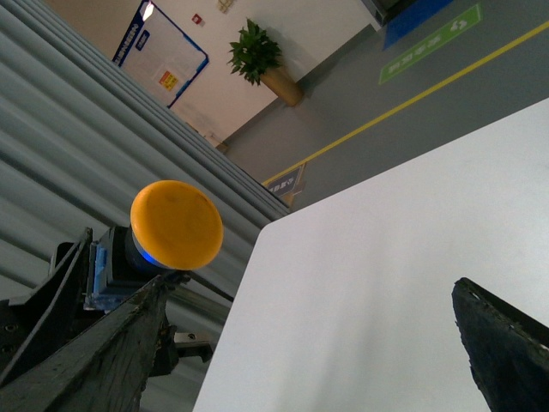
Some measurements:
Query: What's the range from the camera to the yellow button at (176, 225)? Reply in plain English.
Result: The depth of the yellow button at (176, 225) is 132 mm.
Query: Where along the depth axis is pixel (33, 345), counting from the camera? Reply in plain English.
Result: Looking through the camera, pixel (33, 345) is about 166 mm away.
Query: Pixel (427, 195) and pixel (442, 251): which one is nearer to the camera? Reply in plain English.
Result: Between pixel (427, 195) and pixel (442, 251), the one that comes first in depth is pixel (442, 251).
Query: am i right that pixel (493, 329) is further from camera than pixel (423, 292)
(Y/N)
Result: N
